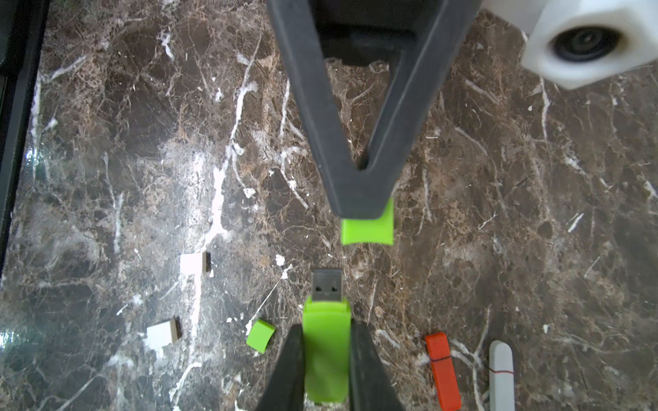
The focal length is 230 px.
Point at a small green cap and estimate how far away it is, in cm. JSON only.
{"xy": [360, 230], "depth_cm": 8.0}
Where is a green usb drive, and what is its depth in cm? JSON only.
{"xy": [327, 314], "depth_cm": 8.8}
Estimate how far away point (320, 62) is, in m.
0.065
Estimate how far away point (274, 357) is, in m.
0.191
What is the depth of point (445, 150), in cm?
23.1
